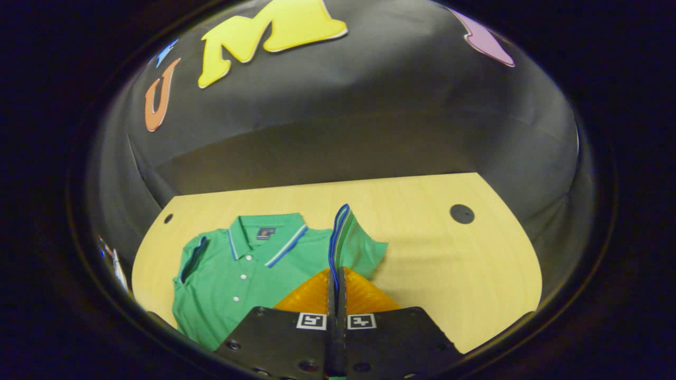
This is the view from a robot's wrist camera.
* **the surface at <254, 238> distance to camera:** 10.9 inches
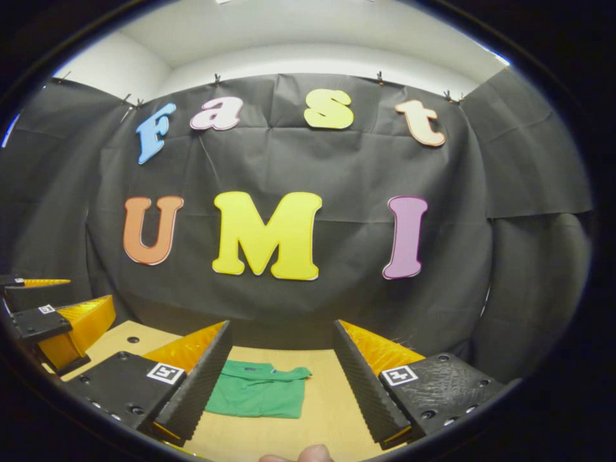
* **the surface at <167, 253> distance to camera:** 24.0 inches
